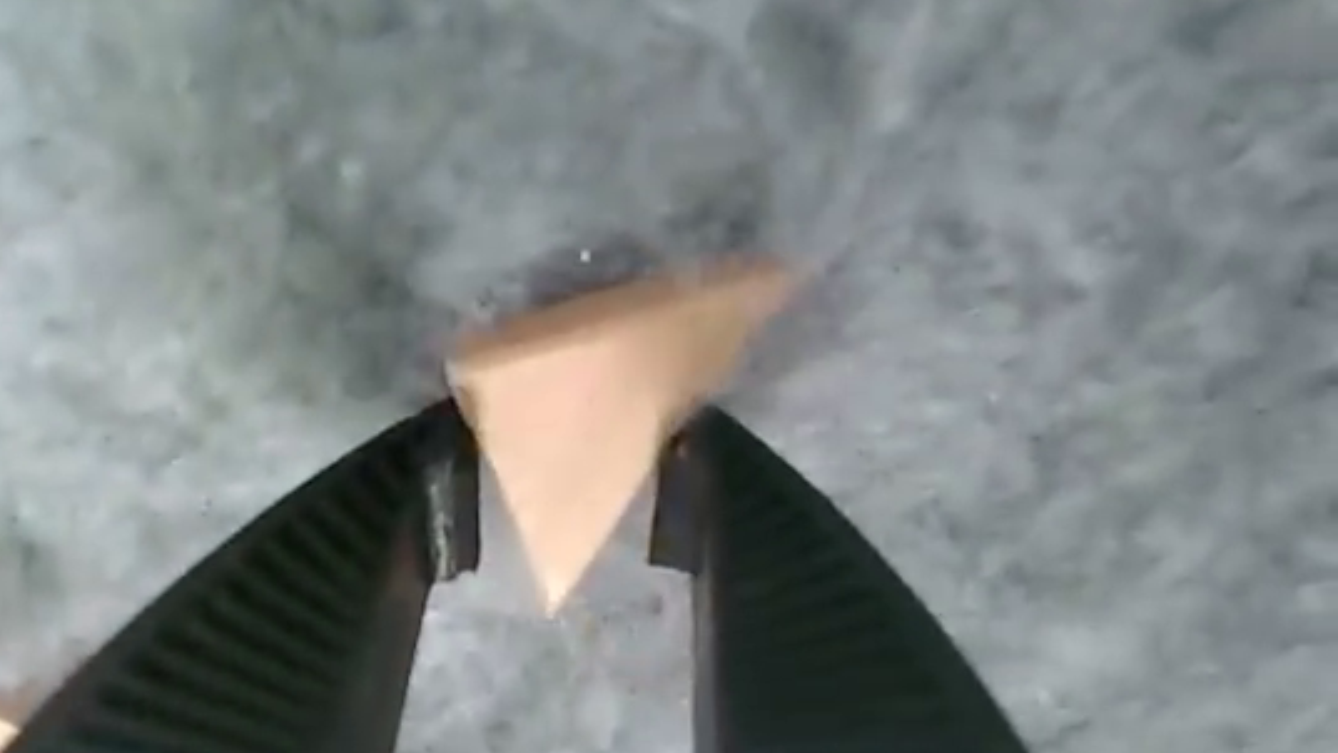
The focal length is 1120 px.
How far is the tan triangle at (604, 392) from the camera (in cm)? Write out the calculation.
Real size ~ 2.0 cm
Opposite edges: (509, 321), (667, 439)
Size in the image = sqrt((667 - 509)**2 + (439 - 321)**2) = 197 px
Distance = focal length * real size / size in the image = 1120 * 2.0 / 197 = 11.4 cm
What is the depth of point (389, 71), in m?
0.106
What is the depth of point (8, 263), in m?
0.115
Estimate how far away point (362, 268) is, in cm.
11.5
